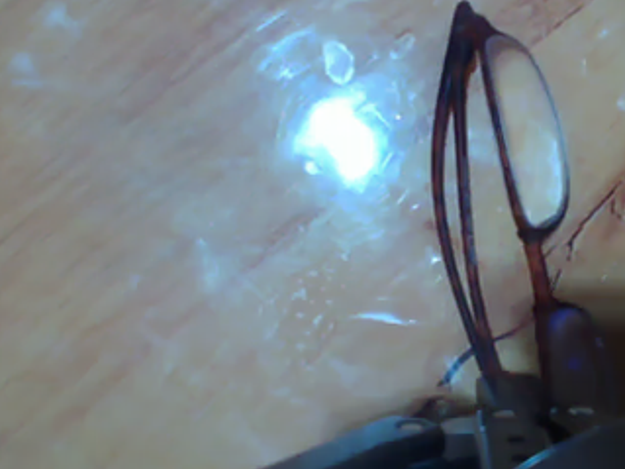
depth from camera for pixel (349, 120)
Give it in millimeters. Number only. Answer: 237
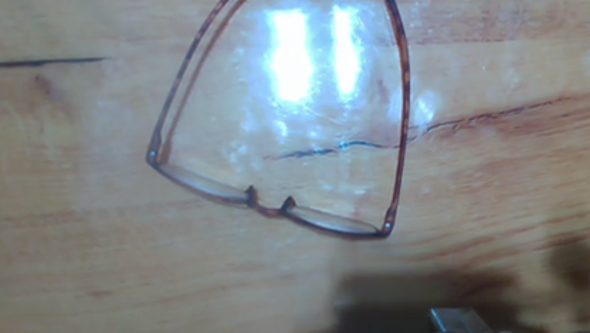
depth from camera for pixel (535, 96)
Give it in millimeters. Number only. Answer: 345
